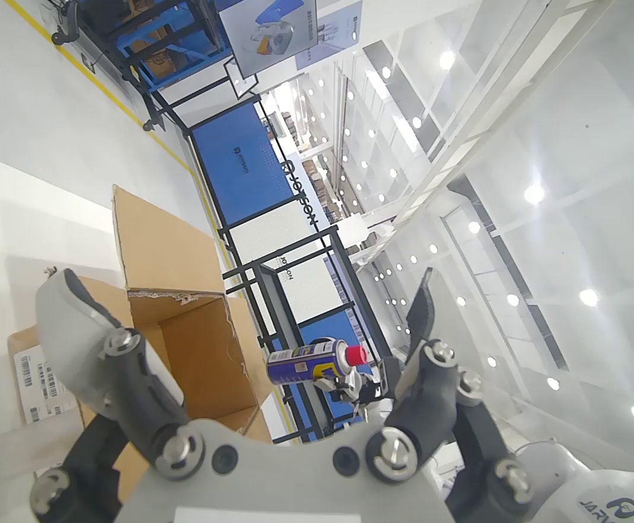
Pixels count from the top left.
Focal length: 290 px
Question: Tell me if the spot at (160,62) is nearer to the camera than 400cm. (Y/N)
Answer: Y.

